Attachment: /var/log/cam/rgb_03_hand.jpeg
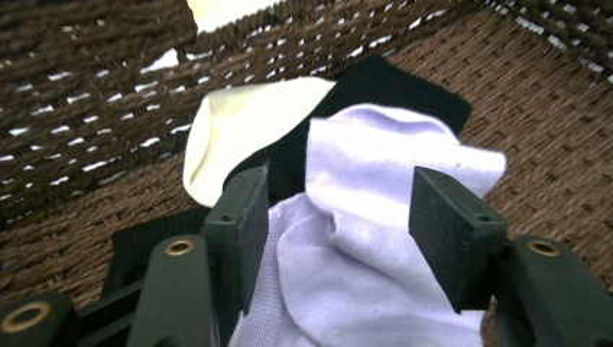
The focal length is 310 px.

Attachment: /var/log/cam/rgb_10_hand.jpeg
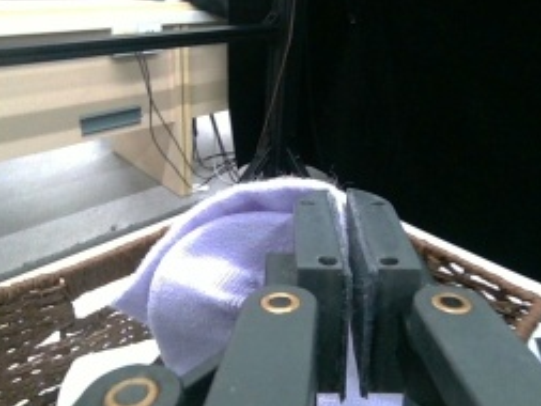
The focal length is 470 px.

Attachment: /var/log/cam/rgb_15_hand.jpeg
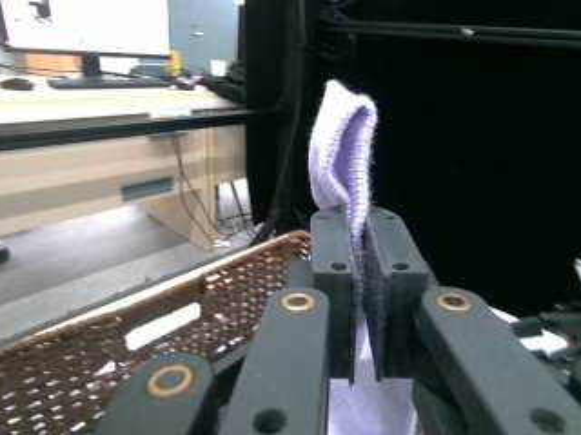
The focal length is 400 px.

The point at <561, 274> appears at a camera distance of 43 in.
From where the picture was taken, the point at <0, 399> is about 12 in away.
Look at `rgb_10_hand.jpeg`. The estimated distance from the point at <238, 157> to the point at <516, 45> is 42 in.
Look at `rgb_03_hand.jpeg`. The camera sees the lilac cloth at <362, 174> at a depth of 5 in.
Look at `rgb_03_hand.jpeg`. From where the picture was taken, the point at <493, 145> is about 8 in away.
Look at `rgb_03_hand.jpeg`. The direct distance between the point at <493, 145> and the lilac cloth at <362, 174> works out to 4 in.
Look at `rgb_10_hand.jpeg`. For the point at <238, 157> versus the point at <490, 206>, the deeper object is the point at <238, 157>.
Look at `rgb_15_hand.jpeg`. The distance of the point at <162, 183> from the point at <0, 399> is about 58 in.
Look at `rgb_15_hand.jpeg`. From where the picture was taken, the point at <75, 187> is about 58 in away.
